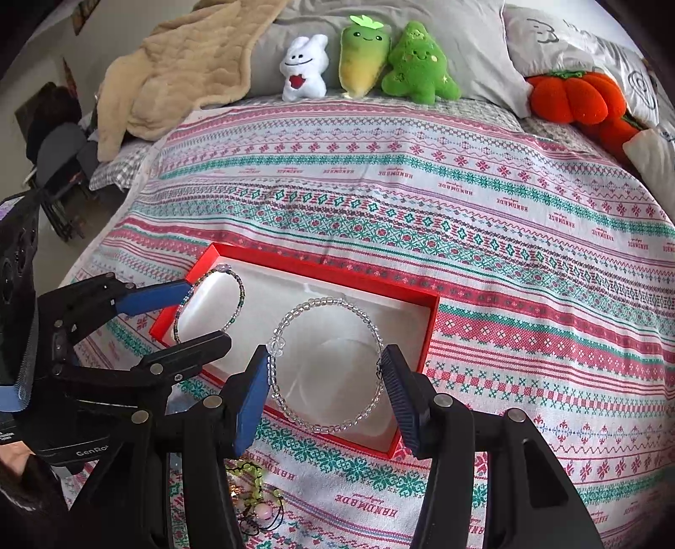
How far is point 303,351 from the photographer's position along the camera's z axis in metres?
0.153

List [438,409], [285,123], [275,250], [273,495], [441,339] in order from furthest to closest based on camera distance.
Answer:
[285,123] → [275,250] → [441,339] → [273,495] → [438,409]

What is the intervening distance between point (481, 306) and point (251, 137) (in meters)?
0.419

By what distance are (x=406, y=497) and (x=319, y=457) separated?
61 millimetres

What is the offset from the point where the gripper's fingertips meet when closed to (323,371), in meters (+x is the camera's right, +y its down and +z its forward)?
(-0.005, 0.014, 0.017)

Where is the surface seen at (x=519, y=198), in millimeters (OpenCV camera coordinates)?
(219, -101, 230)

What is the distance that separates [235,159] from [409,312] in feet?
1.225

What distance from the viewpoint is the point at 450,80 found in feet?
1.207

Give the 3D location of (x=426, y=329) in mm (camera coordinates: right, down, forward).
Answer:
(56, 26, 142)

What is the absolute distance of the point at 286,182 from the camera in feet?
0.953

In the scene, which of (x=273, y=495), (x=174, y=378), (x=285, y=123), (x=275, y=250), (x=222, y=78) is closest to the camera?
(x=174, y=378)

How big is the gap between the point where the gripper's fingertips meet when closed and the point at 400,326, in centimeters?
4.6

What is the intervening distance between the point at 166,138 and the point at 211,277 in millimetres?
625

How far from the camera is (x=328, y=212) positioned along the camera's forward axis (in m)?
0.249

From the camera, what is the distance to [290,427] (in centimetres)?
15.2

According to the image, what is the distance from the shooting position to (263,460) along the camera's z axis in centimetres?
14.3

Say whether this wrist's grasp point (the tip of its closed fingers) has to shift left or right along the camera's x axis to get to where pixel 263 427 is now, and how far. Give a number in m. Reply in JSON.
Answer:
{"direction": "left", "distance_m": 0.047}

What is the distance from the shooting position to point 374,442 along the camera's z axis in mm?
106

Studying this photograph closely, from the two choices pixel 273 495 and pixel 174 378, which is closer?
pixel 174 378

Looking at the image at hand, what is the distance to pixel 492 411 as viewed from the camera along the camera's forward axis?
0.137m

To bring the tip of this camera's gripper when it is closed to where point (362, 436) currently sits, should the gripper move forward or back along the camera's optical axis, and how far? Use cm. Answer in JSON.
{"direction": "back", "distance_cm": 1.9}

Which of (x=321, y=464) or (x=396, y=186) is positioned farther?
(x=396, y=186)

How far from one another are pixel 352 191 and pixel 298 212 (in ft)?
0.207

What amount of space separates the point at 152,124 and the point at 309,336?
3.276ft

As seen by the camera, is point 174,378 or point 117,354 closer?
point 174,378

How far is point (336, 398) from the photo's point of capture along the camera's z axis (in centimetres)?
13.2

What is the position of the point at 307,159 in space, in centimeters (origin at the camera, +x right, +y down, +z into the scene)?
(-3.2, -17.4, 32.9)
